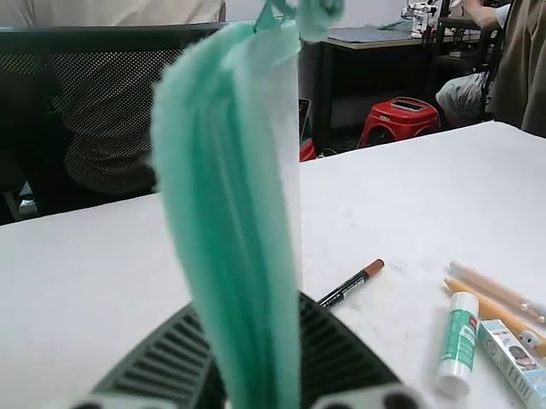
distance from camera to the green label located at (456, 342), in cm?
~25.4 centimetres
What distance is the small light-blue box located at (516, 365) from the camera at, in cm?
~23.8 centimetres
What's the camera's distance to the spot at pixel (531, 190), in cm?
~46.4 centimetres
